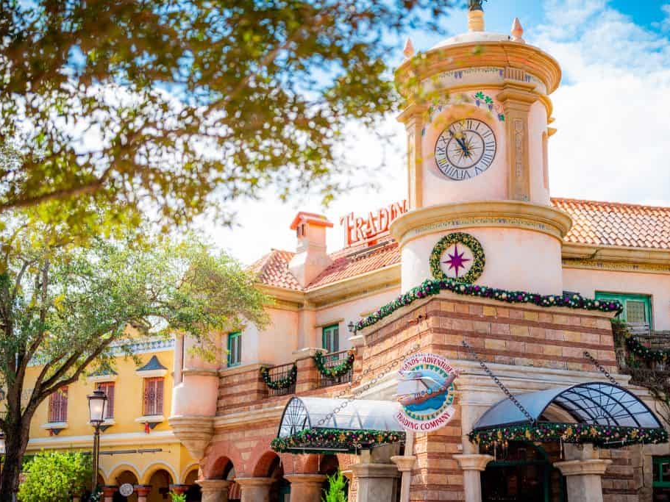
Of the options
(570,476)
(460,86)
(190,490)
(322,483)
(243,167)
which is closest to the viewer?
(243,167)

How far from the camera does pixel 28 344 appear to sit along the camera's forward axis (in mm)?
22402

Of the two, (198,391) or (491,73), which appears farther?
(198,391)

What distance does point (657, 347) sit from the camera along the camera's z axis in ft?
67.1

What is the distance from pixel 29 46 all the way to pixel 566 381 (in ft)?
38.2

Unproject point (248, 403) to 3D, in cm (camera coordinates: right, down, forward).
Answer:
(-227, 402, 2565)

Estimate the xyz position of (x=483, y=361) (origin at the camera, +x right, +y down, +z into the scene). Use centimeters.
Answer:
(258, 193, 1687)

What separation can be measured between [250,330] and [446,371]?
1158 cm

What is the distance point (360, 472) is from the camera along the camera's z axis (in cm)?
1793

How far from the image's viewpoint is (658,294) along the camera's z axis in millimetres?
23032

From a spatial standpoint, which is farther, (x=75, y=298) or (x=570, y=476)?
(x=75, y=298)

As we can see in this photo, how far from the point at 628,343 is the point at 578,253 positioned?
351 cm

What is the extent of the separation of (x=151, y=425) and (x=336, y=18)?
25407mm

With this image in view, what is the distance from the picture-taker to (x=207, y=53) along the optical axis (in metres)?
9.12

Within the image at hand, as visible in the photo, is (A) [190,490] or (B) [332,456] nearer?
(B) [332,456]

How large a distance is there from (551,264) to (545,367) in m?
2.96

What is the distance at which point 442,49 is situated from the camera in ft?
64.8

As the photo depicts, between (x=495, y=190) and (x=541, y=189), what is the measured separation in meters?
1.12

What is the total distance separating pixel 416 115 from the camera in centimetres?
2070

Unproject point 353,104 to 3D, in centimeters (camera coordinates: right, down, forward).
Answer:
(18, -145, 957)

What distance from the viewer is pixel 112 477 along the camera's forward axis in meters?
33.5

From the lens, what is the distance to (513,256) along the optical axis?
63.2ft

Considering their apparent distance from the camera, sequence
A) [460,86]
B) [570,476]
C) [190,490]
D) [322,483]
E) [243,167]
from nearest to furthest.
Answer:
[243,167] → [570,476] → [460,86] → [322,483] → [190,490]
